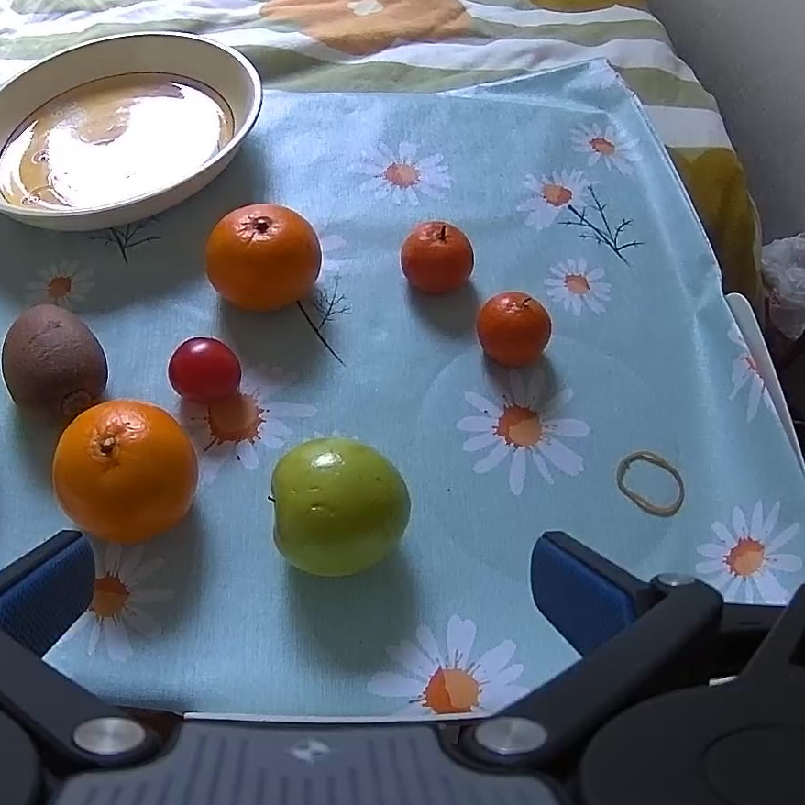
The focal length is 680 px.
Q1. Which border of the frame, left or right, lies nearest the blue daisy cloth located at (566, 194)?
A1. Right.

Q2. From the camera's own point of view, is the blue daisy cloth located at (566, 194) toward its left or right?
A2. Right.

